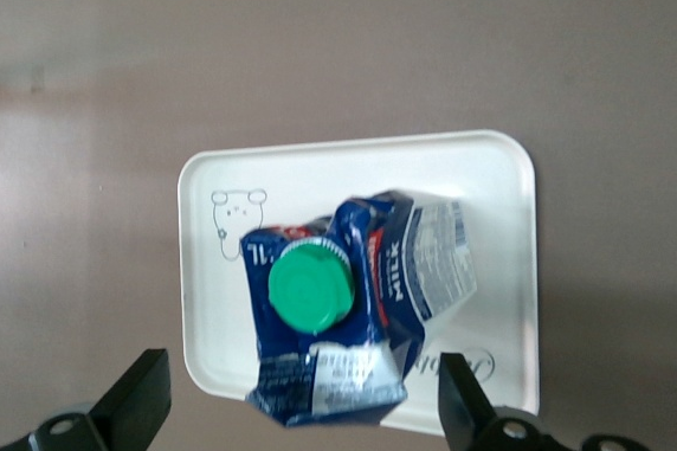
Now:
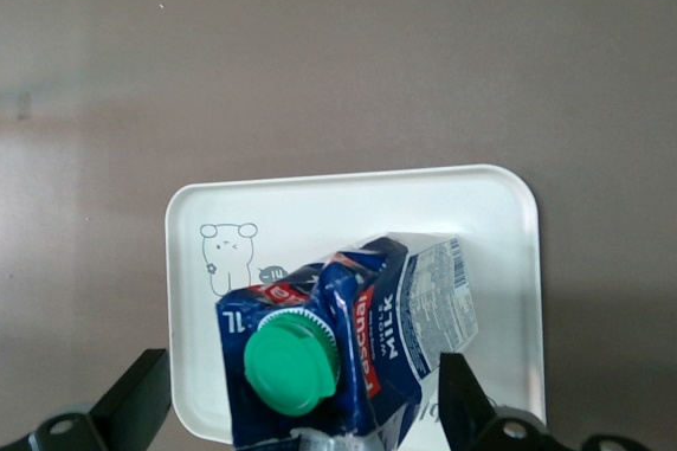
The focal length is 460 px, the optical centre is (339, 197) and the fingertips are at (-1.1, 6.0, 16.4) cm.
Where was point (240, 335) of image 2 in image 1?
[263, 267]
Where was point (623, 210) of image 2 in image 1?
[614, 174]
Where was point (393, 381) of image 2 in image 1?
[399, 320]
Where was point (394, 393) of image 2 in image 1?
[401, 330]
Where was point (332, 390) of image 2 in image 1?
[349, 306]
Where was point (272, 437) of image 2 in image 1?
[293, 352]
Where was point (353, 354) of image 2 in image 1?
[367, 278]
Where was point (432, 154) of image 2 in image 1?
[435, 122]
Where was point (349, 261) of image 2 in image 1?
[362, 202]
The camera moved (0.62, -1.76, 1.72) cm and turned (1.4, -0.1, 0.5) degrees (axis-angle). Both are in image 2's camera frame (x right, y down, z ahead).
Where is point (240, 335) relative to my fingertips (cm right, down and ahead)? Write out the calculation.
Same point in image 1: (263, 267)
Lens distortion: small
Corrected for the turn = (263, 267) rotated by (-1.4, 0.1, -0.5) degrees = (264, 279)
Shift in y = 279 - 335 = -56 px
Pixels from centre = 279 - 197 = 82 px
Depth = (focal length * move down - pixels from centre * move ahead) / shift = (460 * (-1.76) - 82 * 1.72) / (-56) = (-809.6 - 141.04) / (-56) = -950.64 / (-56) = 17.0 cm
Right of the camera = (x - centre x) * depth / focal length = (240 - 339) * 17.0 / 460 = -3.7 cm
Down from the camera = (y - centre y) * depth / focal length = (335 - 197) * 17.0 / 460 = 5.1 cm
From the fingertips = (right, down, depth) - fingertips = (-3.7, 5.1, 17.0) - (-1.1, 6.0, 16.4) = (-2.6, -0.9, 0.6) cm
Between the fingers? maybe
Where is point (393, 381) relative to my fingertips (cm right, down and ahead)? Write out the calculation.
Same point in image 1: (399, 320)
Lens distortion: small
Corrected for the turn = (399, 320) rotated by (-1.4, 0.1, -0.5) degrees = (401, 332)
Shift in y = 332 - 381 = -49 px
Pixels from centre = 332 - 197 = 135 px
Depth = (focal length * move down - pixels from centre * move ahead) / shift = (460 * (-1.76) - 135 * 1.72) / (-49) = (-809.6 - 232.2) / (-49) = -1041.8 / (-49) = 21.3 cm
Right of the camera = (x - centre x) * depth / focal length = (393 - 339) * 21.3 / 460 = 2.5 cm
Down from the camera = (y - centre y) * depth / focal length = (381 - 197) * 21.3 / 460 = 8.5 cm
From the fingertips = (right, down, depth) - fingertips = (2.5, 8.5, 21.3) - (-1.1, 6.0, 16.4) = (3.6, 2.5, 4.9) cm
Between the fingers? no
